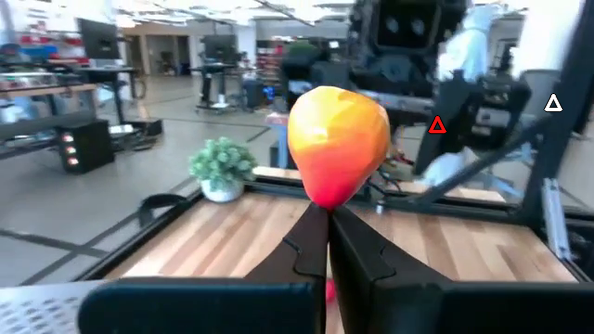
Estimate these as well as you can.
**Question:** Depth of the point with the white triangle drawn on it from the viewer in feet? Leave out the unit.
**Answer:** 1.8

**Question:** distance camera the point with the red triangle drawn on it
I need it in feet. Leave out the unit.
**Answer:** 0.7

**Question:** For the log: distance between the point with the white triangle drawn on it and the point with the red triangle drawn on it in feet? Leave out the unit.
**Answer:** 1.7

